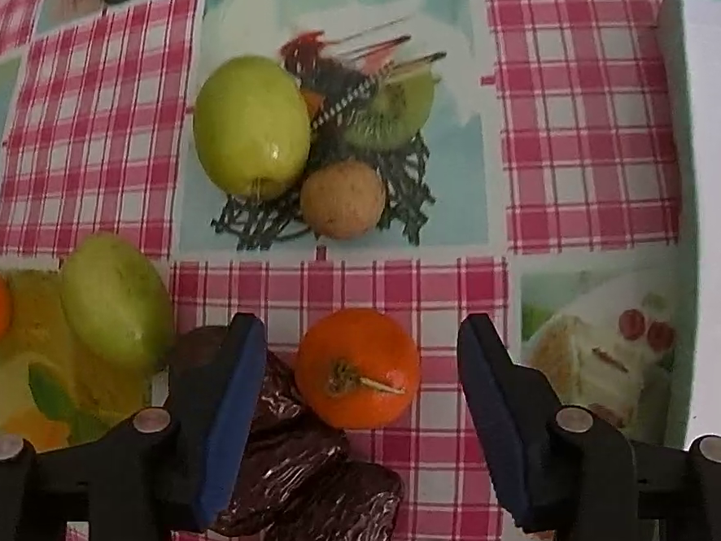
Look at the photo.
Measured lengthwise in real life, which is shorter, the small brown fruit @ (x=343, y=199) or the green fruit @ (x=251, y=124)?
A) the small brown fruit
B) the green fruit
A
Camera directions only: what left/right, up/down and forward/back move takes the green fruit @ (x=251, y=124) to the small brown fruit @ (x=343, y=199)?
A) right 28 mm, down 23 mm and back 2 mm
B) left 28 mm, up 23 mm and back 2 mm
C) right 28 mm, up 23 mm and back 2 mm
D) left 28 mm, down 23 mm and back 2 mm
A
